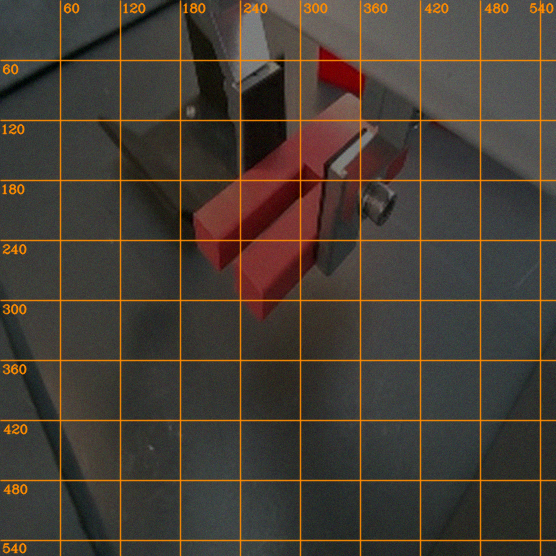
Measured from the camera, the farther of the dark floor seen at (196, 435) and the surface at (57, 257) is the surface at (57, 257).
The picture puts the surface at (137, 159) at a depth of twenty-five centimetres.
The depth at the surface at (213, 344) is twenty-three centimetres.
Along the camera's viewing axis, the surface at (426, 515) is seventeen centimetres out.
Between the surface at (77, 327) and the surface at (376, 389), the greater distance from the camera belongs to the surface at (77, 327).
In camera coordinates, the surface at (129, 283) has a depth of twenty-five centimetres.
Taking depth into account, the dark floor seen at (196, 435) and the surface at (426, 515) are thirteen centimetres apart.
